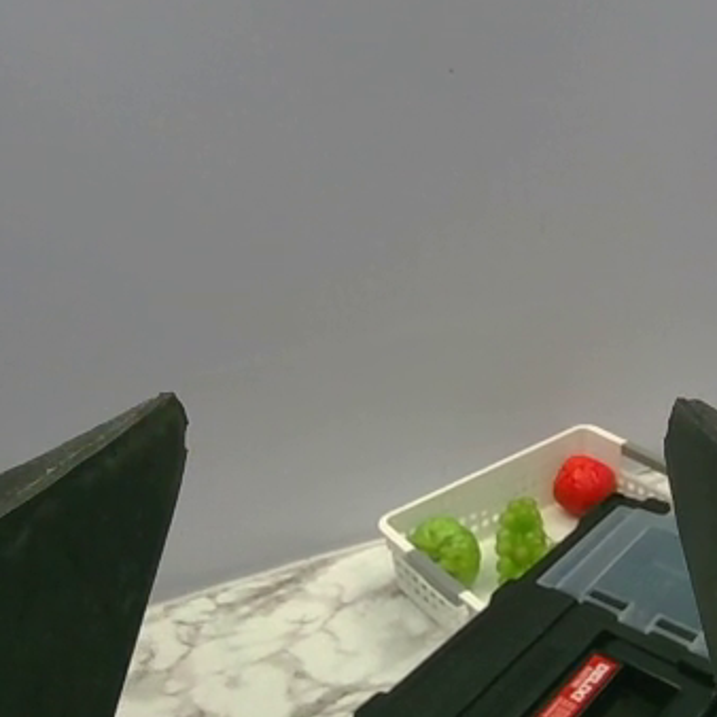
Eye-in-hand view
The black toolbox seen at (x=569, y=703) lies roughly 14 in from the fingertips.
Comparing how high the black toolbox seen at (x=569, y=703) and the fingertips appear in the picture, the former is lower.
